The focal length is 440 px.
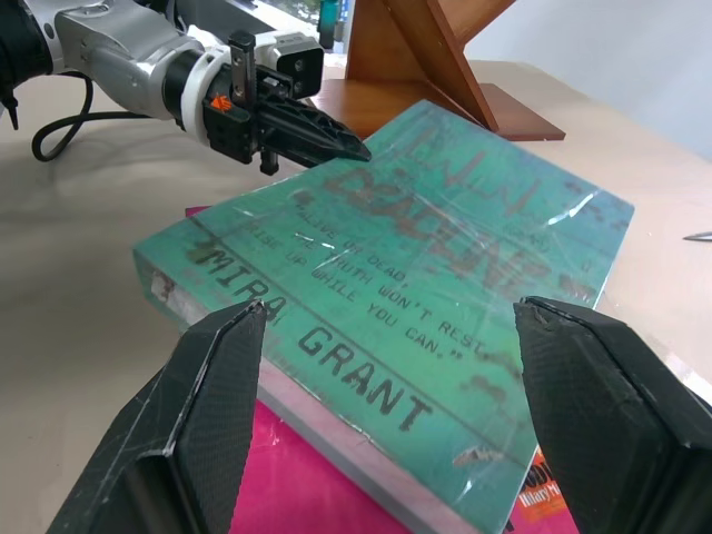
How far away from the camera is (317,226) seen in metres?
0.228

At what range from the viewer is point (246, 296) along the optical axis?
179mm

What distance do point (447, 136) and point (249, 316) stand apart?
28.2 centimetres

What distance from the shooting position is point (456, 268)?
22.6 cm

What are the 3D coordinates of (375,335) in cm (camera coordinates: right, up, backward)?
(1.0, -2.8, -18.1)

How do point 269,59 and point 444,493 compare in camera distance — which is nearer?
point 444,493

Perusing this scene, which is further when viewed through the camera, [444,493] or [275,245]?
[275,245]

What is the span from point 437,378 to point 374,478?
0.142 feet

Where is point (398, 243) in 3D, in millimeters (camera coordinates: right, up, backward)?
(26, 12, -231)

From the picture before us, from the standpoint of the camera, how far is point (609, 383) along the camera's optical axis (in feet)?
0.216

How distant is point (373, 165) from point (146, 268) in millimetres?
154

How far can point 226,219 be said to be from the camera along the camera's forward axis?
216mm

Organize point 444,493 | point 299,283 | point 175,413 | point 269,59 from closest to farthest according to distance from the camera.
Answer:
point 175,413, point 444,493, point 299,283, point 269,59

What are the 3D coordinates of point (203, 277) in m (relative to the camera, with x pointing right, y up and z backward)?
(-0.062, -0.005, -0.184)

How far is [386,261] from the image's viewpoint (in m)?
0.218

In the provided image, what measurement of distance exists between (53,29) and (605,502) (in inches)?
13.37

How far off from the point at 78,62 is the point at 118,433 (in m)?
0.292

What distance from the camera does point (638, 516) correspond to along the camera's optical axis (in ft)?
0.203

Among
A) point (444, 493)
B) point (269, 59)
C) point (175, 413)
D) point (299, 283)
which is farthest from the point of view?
point (269, 59)

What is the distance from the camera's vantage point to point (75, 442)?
0.180m

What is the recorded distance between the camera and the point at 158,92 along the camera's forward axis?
27.1 cm

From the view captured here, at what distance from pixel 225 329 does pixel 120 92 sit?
26.1 cm

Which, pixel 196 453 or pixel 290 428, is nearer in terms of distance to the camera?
pixel 196 453
